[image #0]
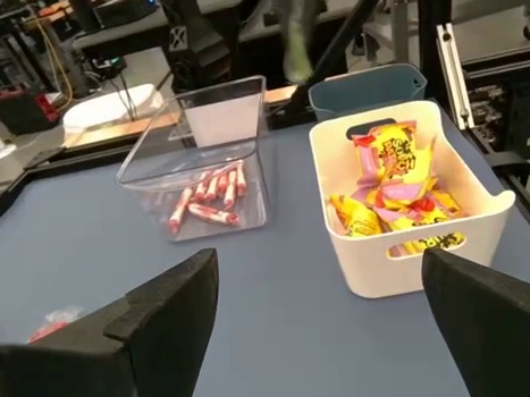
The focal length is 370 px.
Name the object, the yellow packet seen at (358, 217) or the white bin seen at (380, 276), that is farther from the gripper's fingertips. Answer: The yellow packet.
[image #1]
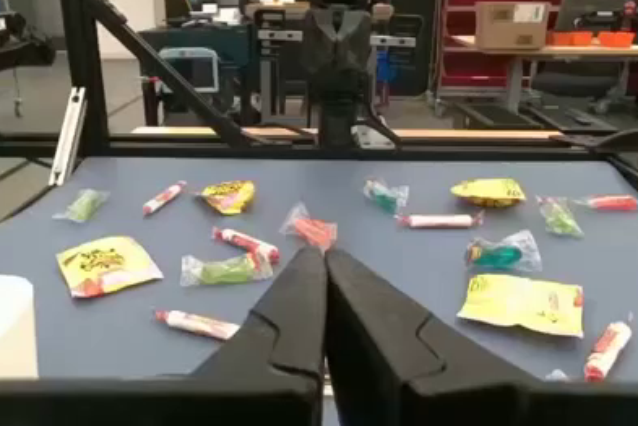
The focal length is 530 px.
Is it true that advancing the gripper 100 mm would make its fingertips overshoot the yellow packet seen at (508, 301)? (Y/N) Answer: N.
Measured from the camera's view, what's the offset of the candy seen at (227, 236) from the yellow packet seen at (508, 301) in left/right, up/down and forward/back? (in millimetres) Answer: 224 mm left, 37 mm up, 117 mm forward.
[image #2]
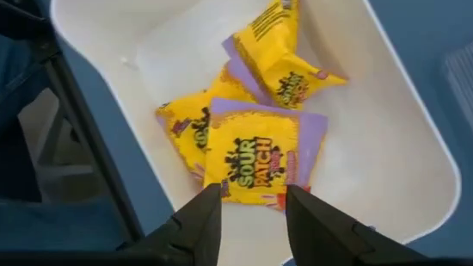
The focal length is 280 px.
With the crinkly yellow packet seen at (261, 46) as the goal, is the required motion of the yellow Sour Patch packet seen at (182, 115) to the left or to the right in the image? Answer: Right.
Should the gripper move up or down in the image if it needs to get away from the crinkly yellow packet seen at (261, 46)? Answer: Down.
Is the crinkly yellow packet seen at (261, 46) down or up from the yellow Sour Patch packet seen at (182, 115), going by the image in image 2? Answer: Up.
